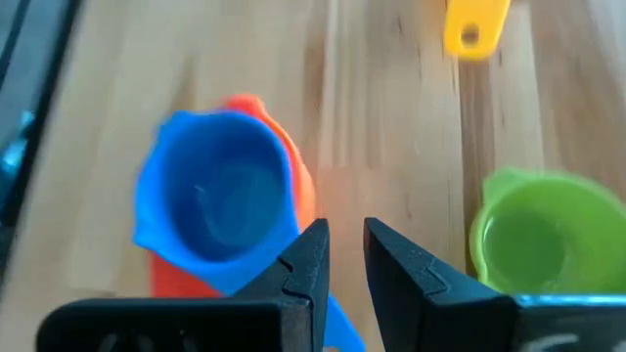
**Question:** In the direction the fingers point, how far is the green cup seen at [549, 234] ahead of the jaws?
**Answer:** Estimated 46 mm.

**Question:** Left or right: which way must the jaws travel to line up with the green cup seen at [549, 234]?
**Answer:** Going by the photo, right.

